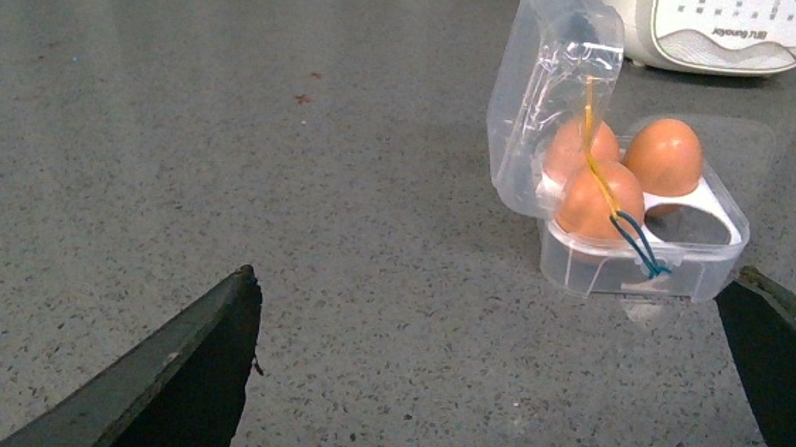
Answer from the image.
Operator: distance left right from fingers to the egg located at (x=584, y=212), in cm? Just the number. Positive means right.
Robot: +5.7
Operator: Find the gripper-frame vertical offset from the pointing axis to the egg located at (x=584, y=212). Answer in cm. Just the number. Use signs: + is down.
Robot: +7.7
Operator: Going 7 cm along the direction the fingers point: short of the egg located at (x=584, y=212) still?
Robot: Yes
